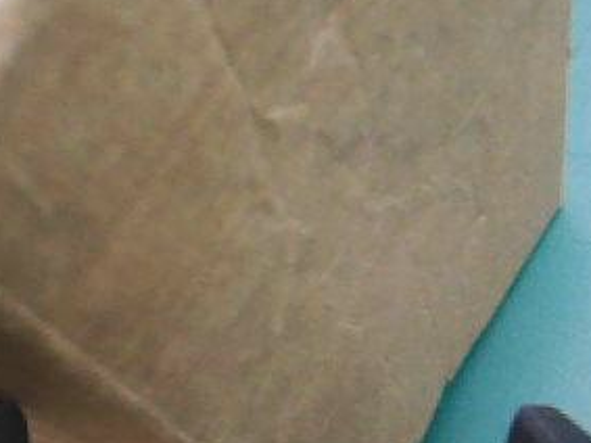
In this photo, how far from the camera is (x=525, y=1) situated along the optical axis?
15.8 cm

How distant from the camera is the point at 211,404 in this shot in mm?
132

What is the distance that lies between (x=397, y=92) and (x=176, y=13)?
0.05 meters

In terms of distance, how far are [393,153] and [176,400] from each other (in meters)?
0.05

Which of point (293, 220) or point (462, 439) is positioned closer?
point (293, 220)

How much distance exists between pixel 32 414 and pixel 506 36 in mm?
88

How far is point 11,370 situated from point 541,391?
157 millimetres

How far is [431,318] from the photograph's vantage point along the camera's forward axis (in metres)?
0.20

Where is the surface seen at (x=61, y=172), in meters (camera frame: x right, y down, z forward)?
(-0.020, -0.004, 0.086)

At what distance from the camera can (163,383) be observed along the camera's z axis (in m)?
0.12

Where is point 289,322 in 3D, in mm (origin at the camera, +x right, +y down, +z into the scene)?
(-1, 14, 141)

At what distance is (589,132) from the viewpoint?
253mm

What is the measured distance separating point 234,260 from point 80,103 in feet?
0.13

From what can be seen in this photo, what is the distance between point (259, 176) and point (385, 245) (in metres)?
0.05

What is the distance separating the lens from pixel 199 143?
102 millimetres

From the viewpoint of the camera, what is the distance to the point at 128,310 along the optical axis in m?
0.10

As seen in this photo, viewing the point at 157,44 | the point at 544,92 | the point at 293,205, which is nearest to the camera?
the point at 157,44

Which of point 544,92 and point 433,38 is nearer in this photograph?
point 433,38

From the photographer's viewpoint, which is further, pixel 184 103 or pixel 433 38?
pixel 433 38

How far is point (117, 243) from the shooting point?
98 mm

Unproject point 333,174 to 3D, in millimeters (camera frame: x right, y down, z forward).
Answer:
(5, -6, 131)

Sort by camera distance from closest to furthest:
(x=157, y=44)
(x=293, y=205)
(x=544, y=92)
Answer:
(x=157, y=44) < (x=293, y=205) < (x=544, y=92)

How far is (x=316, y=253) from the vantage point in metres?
0.14
